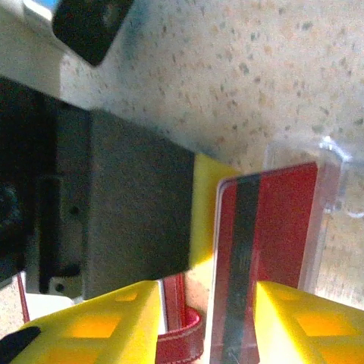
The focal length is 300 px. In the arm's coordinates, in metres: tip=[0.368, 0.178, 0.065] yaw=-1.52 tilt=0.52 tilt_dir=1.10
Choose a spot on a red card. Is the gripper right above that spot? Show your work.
Red card: at (268, 228)
Going straight down, the gripper lands at: (256, 236)
Offset right in the image ≈ 0.015 m
Offset up in the image ≈ 0.020 m
Image right, in the arm's axes = (cos(yaw), sin(yaw)) = (cos(-1.52), sin(-1.52)) = (0.051, -0.999)
Image up, in the arm's axes = (-sin(yaw), cos(yaw)) = (0.999, 0.051)
Move = offset right × image right + offset up × image up = 0.015 × (0.051, -0.999) + 0.020 × (0.999, 0.051) = (0.021, -0.014) m
New position = tip + move = (0.368, 0.178) + (0.021, -0.014) = (0.389, 0.164) m
Length of the move = √(0.021² + (-0.014)²) = 0.025 m
Lined up (within 0.02 m)? 0.025 ≥ 0.02, so no
